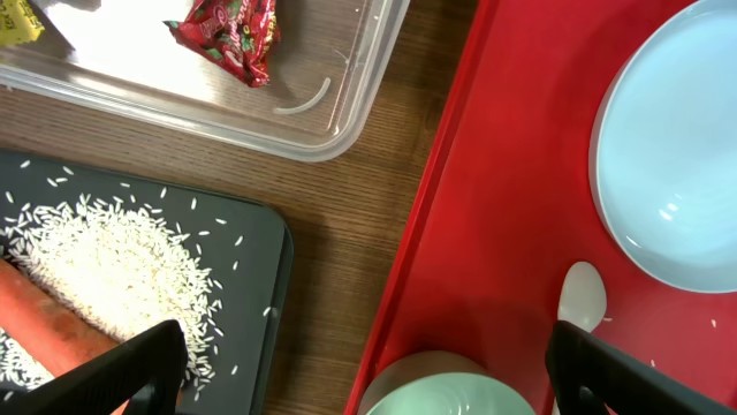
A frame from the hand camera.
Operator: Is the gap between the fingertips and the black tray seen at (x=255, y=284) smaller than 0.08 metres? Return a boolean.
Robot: False
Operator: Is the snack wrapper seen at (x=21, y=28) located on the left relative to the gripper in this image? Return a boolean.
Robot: True
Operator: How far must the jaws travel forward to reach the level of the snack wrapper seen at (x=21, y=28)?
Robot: 14.2 centimetres
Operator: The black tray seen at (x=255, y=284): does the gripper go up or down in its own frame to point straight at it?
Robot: Down
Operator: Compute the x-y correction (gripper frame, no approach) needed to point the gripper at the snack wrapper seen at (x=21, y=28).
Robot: Left 17.9 centimetres, then up 7.1 centimetres
